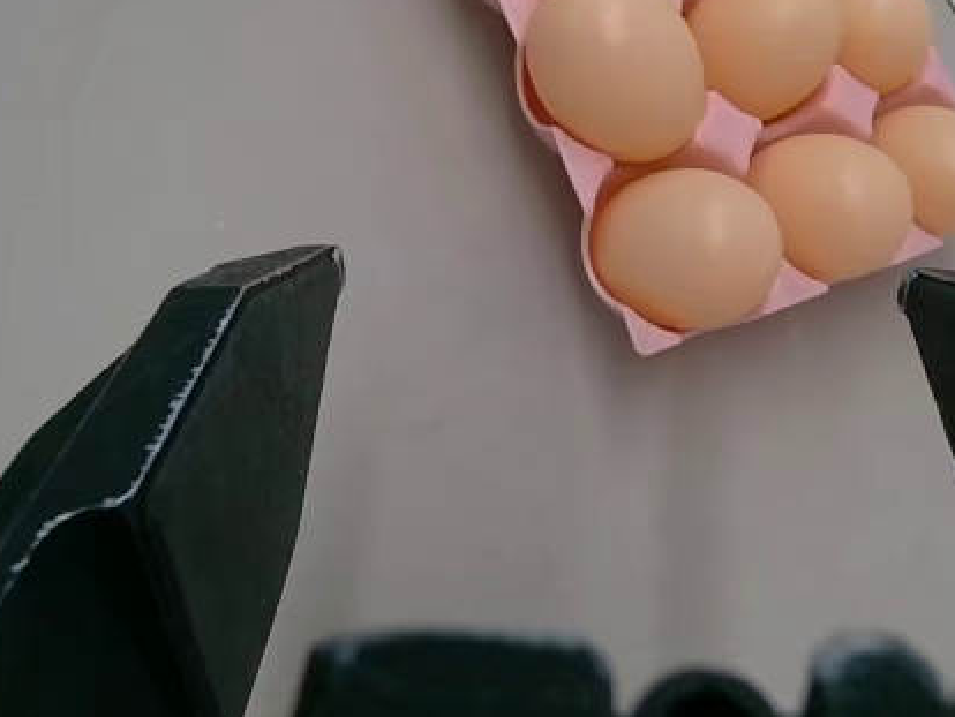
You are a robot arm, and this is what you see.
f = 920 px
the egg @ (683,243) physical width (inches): 1.7
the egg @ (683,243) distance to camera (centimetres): 20.8
